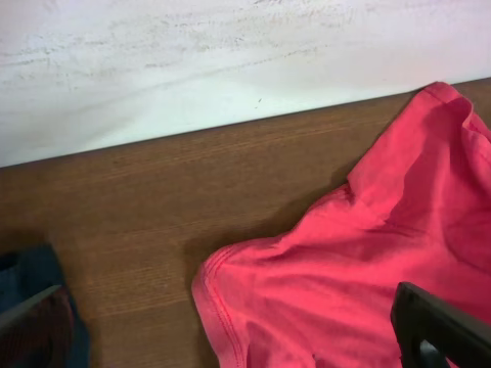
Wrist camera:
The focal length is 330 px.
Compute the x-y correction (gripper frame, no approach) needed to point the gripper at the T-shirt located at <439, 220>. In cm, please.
Right 18.0cm; down 8.3cm
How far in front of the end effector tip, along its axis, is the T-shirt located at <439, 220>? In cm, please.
Approx. 17.6cm
